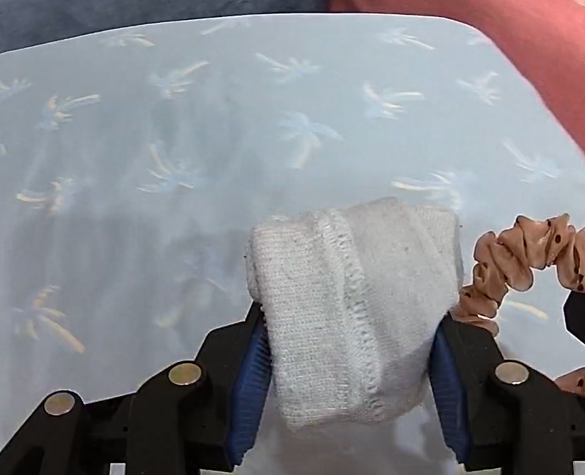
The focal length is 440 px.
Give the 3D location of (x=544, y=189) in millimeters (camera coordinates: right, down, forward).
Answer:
(177, -30, 270)

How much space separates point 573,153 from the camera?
0.293 m

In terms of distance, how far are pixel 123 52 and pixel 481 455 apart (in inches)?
14.87

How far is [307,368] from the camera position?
0.096 meters

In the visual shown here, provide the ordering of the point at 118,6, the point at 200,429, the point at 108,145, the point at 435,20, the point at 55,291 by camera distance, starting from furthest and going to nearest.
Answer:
the point at 118,6
the point at 435,20
the point at 108,145
the point at 55,291
the point at 200,429

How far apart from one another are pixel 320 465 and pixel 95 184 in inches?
8.11

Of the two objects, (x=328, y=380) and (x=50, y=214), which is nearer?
(x=328, y=380)

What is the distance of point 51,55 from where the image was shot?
337mm

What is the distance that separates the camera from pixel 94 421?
77 mm

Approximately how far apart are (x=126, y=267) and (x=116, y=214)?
0.121ft

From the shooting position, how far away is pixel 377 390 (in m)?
0.098

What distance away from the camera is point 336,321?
96 mm

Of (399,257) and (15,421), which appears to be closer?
(399,257)

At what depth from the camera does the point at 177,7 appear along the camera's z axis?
51.0cm

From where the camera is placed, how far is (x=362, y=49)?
349 millimetres

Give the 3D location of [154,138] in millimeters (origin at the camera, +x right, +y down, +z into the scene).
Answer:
(-95, -64, 280)

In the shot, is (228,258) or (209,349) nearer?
(209,349)

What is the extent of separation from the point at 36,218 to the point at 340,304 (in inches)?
8.94

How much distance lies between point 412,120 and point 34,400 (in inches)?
11.90

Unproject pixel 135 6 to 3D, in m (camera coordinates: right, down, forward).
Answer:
(-0.208, -0.281, 0.472)

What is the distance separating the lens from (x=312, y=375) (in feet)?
0.316

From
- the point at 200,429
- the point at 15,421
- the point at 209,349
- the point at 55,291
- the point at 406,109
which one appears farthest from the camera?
the point at 406,109

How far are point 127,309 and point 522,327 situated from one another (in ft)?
0.694
